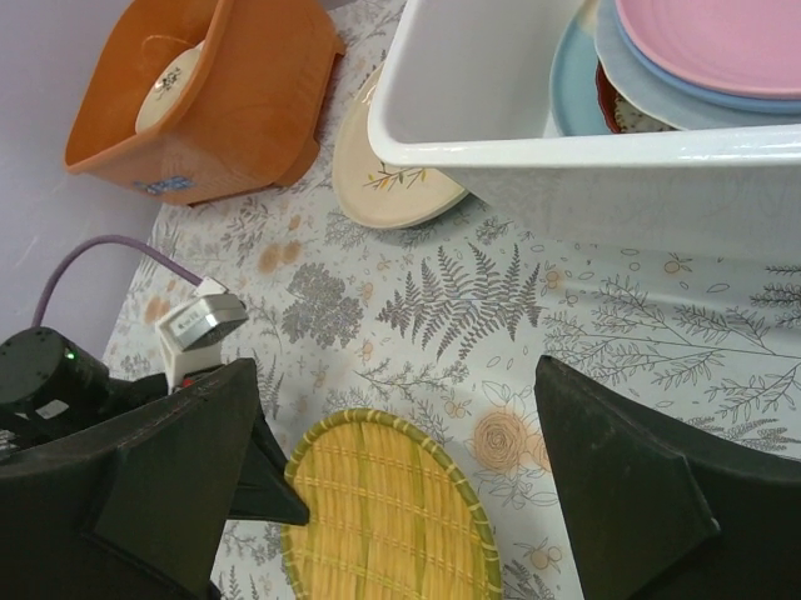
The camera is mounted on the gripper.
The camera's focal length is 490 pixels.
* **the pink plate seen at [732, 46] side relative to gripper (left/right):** right
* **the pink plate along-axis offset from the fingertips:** 6.3 inches
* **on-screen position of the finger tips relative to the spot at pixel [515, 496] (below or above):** above
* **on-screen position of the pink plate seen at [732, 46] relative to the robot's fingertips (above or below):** above
